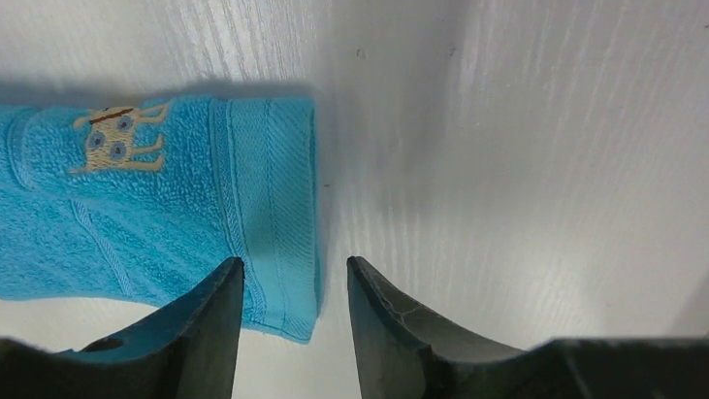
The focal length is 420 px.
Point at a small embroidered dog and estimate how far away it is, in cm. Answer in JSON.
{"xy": [113, 120], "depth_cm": 12.2}
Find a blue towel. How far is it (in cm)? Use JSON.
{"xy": [62, 201], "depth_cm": 14.6}
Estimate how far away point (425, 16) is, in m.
0.111
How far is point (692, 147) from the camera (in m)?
0.121
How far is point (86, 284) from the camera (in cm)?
18.2
